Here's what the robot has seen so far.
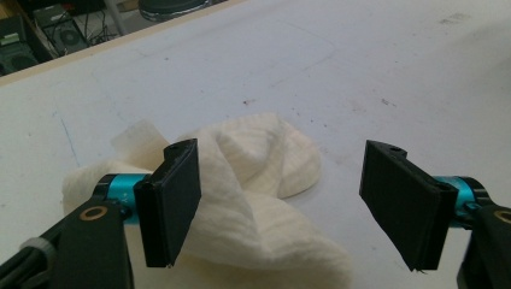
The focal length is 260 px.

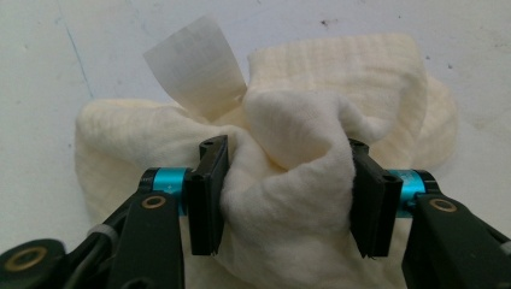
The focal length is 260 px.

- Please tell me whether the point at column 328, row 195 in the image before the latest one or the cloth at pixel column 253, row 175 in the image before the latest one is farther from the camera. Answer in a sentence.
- Checking the point at column 328, row 195 in the image before the latest one against the cloth at pixel column 253, row 175 in the image before the latest one, the farther from the camera turns out to be the point at column 328, row 195 in the image before the latest one.
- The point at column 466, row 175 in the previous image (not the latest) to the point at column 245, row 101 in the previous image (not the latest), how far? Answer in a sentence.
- distance from the point at column 466, row 175 in the previous image (not the latest) to the point at column 245, row 101 in the previous image (not the latest) is roughly 210mm
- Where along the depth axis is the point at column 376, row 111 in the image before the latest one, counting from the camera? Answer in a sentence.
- Judging by eye, the point at column 376, row 111 in the image before the latest one is 265mm from the camera.
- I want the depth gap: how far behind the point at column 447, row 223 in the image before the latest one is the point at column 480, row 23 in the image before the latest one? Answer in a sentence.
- Depth-wise, the point at column 480, row 23 in the image before the latest one exceeds the point at column 447, row 223 in the image before the latest one by 308mm.
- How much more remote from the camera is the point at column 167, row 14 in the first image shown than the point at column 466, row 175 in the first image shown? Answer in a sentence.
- The point at column 167, row 14 in the first image shown is more remote from the camera than the point at column 466, row 175 in the first image shown by 830mm.
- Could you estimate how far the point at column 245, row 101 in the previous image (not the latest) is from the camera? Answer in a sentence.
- Along the camera's viewing axis, the point at column 245, row 101 in the previous image (not the latest) is 289mm out.
